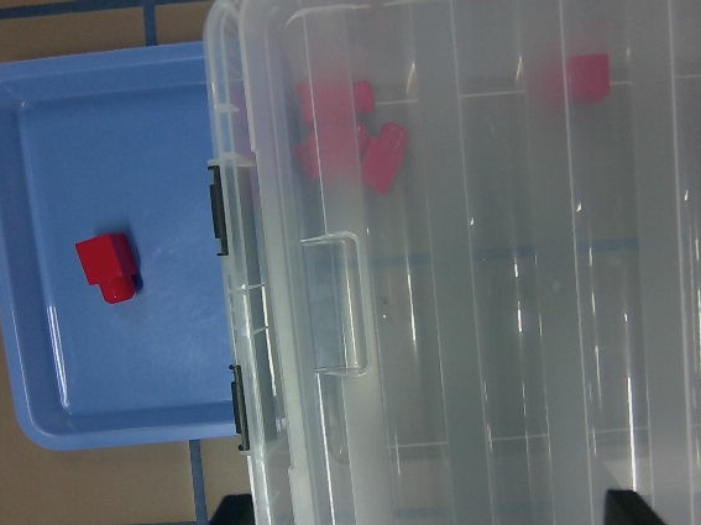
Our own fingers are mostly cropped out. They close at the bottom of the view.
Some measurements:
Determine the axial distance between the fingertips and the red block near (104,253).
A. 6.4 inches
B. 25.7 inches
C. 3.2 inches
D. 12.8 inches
D
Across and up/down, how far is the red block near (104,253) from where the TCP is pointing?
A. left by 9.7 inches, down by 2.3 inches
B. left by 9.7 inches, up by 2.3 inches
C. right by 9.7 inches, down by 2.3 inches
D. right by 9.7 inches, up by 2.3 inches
B
